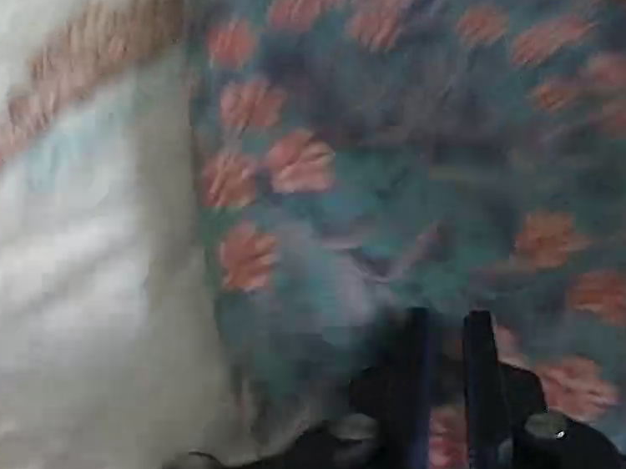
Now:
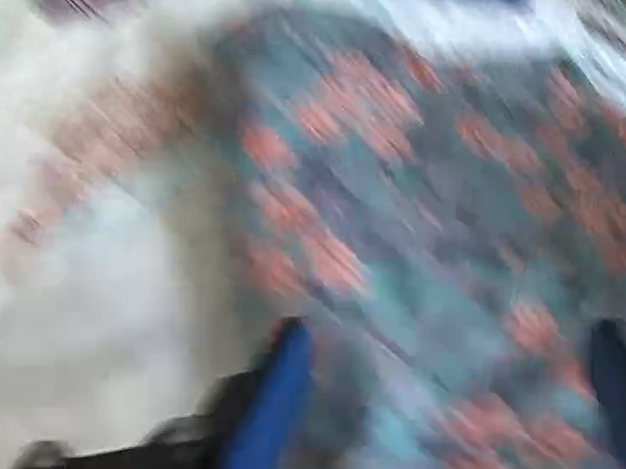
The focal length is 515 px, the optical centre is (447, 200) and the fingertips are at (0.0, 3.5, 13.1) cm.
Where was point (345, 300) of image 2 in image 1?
[313, 207]
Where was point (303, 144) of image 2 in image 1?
[276, 39]
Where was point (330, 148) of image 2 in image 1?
[307, 43]
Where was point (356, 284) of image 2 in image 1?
[328, 189]
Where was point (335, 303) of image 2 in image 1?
[302, 211]
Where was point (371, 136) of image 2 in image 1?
[356, 29]
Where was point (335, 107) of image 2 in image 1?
[315, 0]
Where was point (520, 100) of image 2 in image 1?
out of view
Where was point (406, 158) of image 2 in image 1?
[395, 51]
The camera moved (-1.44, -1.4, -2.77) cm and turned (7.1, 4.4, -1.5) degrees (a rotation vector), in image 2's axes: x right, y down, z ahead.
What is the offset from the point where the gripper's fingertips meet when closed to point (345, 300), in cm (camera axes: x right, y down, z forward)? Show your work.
Same point in image 1: (313, 207)
Lens distortion: small
Without the rotation = (313, 207) rotated by (-7.1, -4.4, 1.5) degrees = (267, 268)
Parallax in x = 267 − 345 = -78 px
Pixels from centre = 267 − 447 = -180 px
Depth = (focal length × move right − pixels from centre × move ahead) / parallax = (515 × (-1.44) − (-180) × (-2.77)) / (-78) = (-741.6 − 498.6) / (-78) = -1240.2 / (-78) = 15.9 cm
Right of the camera = (x − centre x) × depth / focal length = (345 − 447) × 15.9 / 515 = -3.1 cm
Down from the camera = (y − centre y) × depth / focal length = (300 − 200) × 15.9 / 515 = 3.1 cm
From the fingertips = (right, down, depth) − fingertips = (-3.1, 3.1, 15.9) − (0.0, 3.5, 13.1) = (-3.1, -0.4, 2.8) cm
Would closing now pinch that exact spot? no
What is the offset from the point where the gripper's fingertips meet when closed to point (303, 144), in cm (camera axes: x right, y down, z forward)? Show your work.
Same point in image 1: (276, 39)
Lens distortion: too large to triangulate
Depth ≈ 19.5 cm
Right of the camera ≈ -5.6 cm
Down from the camera ≈ -2.2 cm
From the fingertips = (right, down, depth) − fingertips = (-5.6, -2.2, 19.5) − (0.0, 3.5, 13.1) = (-5.6, -5.7, 6.4) cm
Would closing now pinch that exact spot? no
